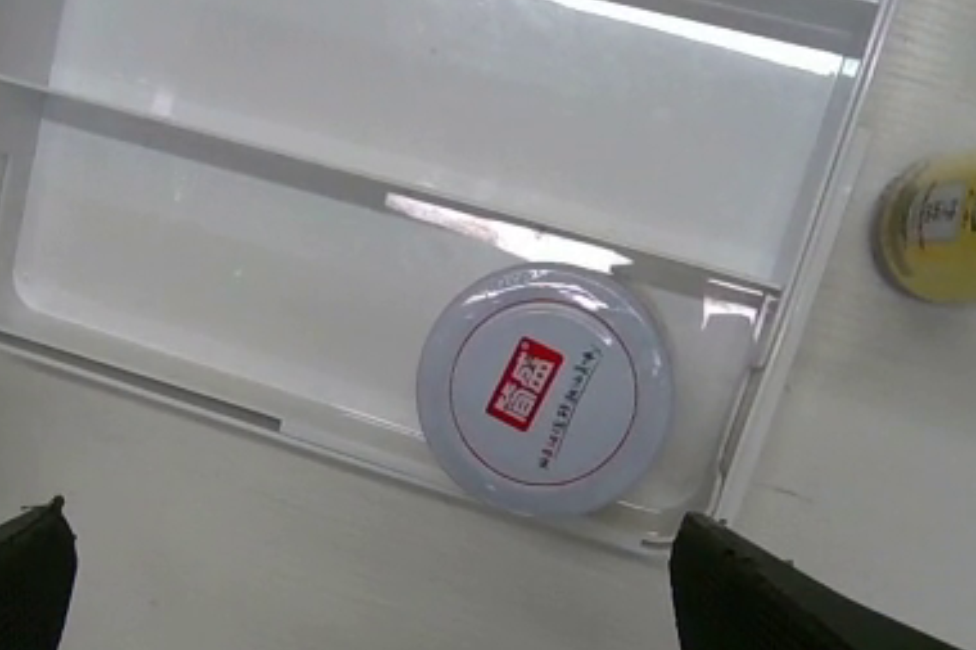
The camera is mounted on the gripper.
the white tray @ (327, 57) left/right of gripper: left
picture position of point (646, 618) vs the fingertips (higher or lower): lower
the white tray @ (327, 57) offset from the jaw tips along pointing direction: 22cm
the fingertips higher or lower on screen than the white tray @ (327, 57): lower
